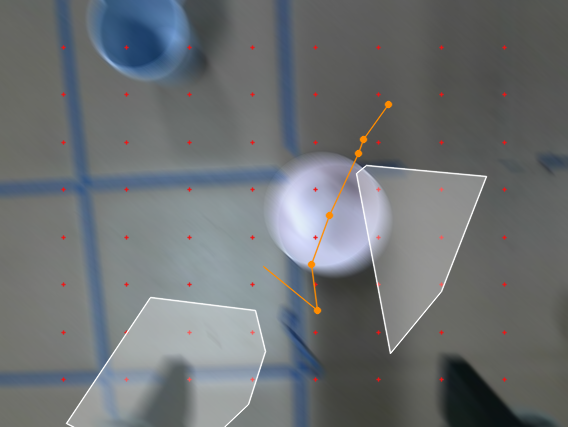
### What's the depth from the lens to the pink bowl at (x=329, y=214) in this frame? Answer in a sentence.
In this image, the depth of the pink bowl at (x=329, y=214) is roughly 46.8 centimetres.

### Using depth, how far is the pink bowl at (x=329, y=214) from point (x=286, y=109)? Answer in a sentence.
The real-world distance between the pink bowl at (x=329, y=214) and point (x=286, y=109) is approximately 12.6 centimetres.

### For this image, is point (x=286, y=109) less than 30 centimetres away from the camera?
no

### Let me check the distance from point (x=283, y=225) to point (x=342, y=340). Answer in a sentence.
Between point (x=283, y=225) and point (x=342, y=340), the distance is 16.1 centimetres.

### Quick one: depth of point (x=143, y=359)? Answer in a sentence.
From the viewpoint of this photo, point (x=143, y=359) is 50.5 centimetres away.

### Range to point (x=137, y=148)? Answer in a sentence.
Point (x=137, y=148) lies at roughly 46.5 centimetres from the camera.

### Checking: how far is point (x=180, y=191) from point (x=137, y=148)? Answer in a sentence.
The distance from point (x=180, y=191) to point (x=137, y=148) is 6.7 centimetres.

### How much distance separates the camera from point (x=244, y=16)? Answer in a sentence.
In camera coordinates, point (x=244, y=16) has a depth of 44.0 centimetres.

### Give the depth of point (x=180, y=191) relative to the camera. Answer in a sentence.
The depth of point (x=180, y=191) is 47.1 centimetres.

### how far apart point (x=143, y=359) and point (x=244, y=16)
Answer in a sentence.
Measured in 3D, the distance from point (x=143, y=359) to point (x=244, y=16) is 41.6 centimetres.

